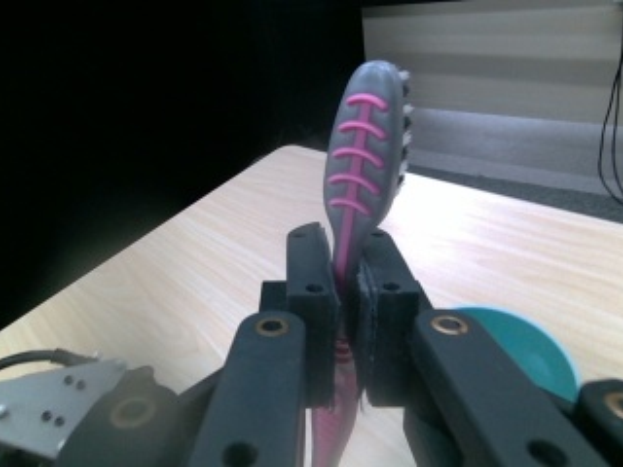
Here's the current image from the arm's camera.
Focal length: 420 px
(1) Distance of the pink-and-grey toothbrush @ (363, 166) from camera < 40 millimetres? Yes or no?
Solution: no
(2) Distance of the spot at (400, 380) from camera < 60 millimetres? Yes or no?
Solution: no
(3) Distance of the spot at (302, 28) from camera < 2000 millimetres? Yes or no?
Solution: yes
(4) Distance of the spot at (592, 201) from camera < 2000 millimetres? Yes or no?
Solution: yes
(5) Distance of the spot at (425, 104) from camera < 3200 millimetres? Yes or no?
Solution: yes
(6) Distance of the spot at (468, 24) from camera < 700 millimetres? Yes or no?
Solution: no
